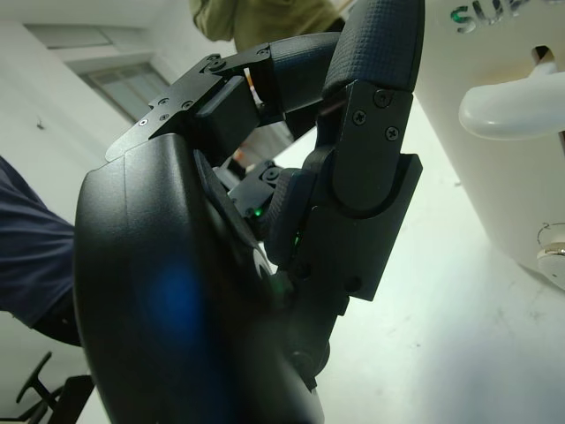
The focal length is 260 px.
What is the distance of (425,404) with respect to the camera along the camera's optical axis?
0.445ft

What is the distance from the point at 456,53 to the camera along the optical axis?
0.081 m

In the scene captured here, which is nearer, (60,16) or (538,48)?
(538,48)

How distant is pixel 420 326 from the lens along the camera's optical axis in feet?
0.541

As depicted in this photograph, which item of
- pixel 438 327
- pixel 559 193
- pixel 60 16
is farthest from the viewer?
pixel 60 16

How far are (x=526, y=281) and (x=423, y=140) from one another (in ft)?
0.650

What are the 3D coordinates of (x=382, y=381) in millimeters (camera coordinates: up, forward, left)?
(-107, 158, -65)

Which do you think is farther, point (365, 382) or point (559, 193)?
point (365, 382)

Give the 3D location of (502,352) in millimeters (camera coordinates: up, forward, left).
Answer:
(-73, 128, -114)

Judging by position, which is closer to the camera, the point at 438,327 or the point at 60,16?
the point at 438,327

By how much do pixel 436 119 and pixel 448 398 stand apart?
0.137 metres

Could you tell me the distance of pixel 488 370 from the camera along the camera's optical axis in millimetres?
127

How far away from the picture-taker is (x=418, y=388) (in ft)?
0.469

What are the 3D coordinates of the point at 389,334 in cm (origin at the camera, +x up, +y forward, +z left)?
(-8.6, 17.5, -7.6)

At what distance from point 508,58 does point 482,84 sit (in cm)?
1.2

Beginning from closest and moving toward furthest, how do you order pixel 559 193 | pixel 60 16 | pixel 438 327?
pixel 559 193 → pixel 438 327 → pixel 60 16

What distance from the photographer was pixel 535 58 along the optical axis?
2.58 inches

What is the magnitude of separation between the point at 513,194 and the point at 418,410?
11.8 cm

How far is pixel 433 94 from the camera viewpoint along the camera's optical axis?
10.1cm

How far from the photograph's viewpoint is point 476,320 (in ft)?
0.480

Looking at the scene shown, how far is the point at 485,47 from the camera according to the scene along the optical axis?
73 millimetres

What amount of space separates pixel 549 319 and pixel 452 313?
4.5cm

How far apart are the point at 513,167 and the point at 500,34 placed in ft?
0.173
